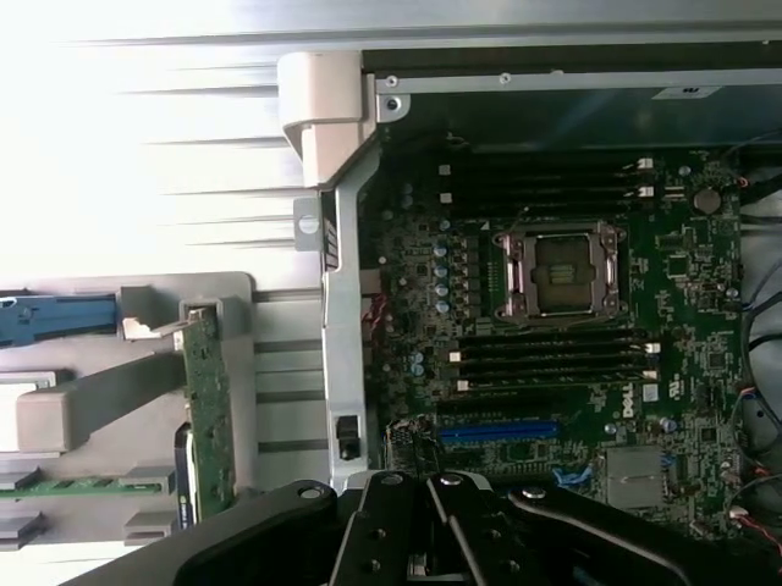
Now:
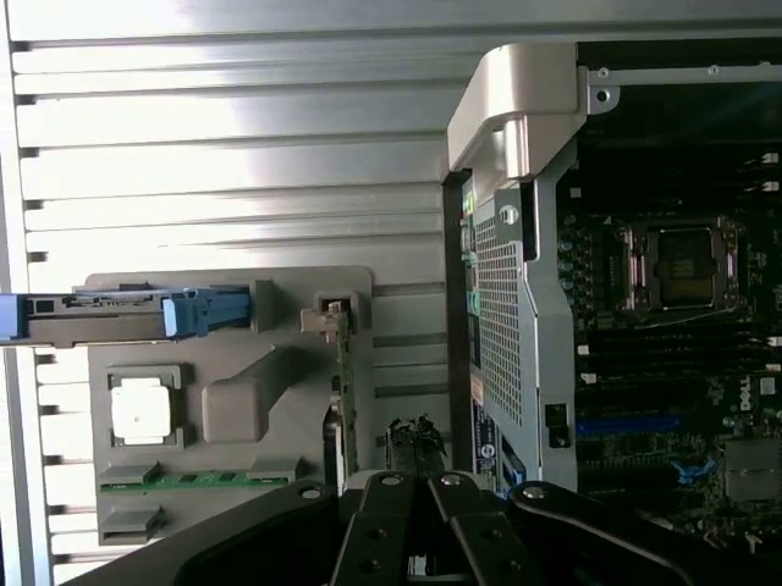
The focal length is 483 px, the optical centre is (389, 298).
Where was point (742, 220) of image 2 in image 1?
[623, 225]
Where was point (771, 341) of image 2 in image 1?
[648, 347]
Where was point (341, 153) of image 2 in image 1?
[221, 159]
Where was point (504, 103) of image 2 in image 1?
[293, 112]
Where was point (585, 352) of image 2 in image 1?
[457, 359]
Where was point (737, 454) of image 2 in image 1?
[618, 461]
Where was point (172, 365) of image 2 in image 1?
[49, 371]
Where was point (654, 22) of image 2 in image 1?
[535, 26]
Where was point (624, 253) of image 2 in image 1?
[504, 258]
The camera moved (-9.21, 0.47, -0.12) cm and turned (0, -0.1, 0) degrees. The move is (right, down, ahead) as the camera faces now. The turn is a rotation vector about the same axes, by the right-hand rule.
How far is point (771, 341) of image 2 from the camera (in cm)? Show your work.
In image 1: (648, 347)
Lens distortion: small
Corrected for the turn = (648, 347) rotated by (0, 0.1, 0) degrees = (649, 347)
Disparity in x = 649 − 771 = -122 px
Pixels from centre = 649 − 389 = 260 px
Depth = (focal length × move right − pixels from centre × move ahead) ÷ disparity = (483 × (-9.21) − 260 × (-0.12)) ÷ (-122) = (-4448.43 − (-31.2)) ÷ (-122) = -4417.23 ÷ (-122) = 36.2 cm
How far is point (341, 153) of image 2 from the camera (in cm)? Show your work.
In image 1: (221, 159)
Lens distortion: small
Corrected for the turn = (221, 159) rotated by (0, 0.1, 0) degrees = (222, 159)
Disparity in x = 222 − 341 = -119 px
Pixels from centre = 222 − 389 = -167 px
Depth = (focal length × move right − pixels from centre × move ahead) ÷ disparity = (483 × (-9.21) − (-167) × (-0.12)) ÷ (-119) = (-4448.43 − 20.04) ÷ (-119) = -4468.47 ÷ (-119) = 37.6 cm
